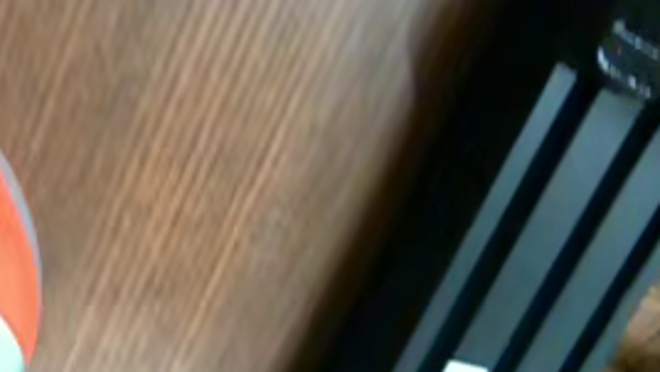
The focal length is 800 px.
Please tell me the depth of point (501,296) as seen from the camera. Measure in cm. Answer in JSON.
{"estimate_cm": 16.7}
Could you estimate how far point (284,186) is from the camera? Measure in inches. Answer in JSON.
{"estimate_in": 6.1}
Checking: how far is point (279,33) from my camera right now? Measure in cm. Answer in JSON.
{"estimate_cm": 14.4}
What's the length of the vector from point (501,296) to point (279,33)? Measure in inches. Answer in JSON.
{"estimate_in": 2.7}
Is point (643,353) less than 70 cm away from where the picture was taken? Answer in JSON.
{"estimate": false}
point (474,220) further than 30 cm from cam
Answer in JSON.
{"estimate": false}
